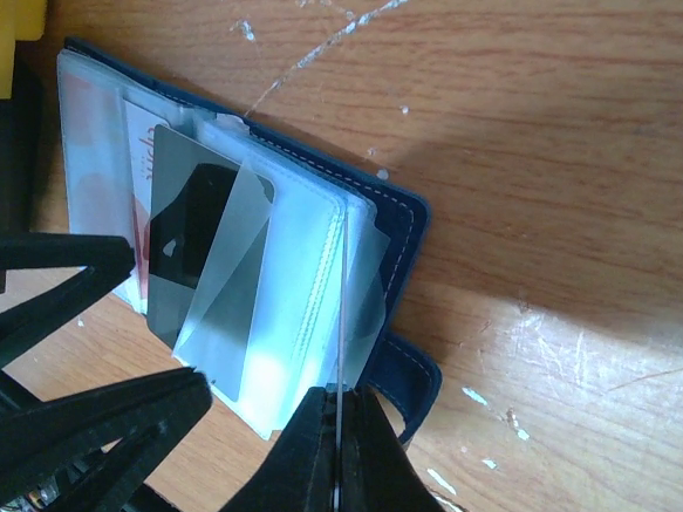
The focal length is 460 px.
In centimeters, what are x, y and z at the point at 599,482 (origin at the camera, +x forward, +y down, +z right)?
(11.3, 5.5, 6.3)

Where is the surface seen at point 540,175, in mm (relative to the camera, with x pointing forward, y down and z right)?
(98, -17, 43)

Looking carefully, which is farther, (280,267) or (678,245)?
(280,267)

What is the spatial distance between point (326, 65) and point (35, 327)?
143mm

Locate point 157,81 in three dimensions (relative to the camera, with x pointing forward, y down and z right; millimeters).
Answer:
(154, -60, -63)

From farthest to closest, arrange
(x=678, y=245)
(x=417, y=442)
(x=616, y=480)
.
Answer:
(x=417, y=442)
(x=616, y=480)
(x=678, y=245)

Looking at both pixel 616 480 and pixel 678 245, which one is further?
pixel 616 480

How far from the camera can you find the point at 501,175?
0.102 m

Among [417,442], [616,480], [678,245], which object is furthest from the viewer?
[417,442]

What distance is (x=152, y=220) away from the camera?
16.2 cm

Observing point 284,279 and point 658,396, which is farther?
point 284,279

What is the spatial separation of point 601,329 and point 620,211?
2.7 centimetres

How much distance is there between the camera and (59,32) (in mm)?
180

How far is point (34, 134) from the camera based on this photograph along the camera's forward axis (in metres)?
0.210

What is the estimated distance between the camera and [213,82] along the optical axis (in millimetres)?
142

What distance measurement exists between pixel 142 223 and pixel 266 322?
0.217 ft

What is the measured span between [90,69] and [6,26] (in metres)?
0.028

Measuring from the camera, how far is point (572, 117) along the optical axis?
0.091 metres

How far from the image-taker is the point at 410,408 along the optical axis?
0.133m

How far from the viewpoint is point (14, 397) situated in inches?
14.61

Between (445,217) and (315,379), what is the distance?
61 mm

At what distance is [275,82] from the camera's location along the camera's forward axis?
12.9 cm

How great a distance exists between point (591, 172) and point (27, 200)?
0.256 metres
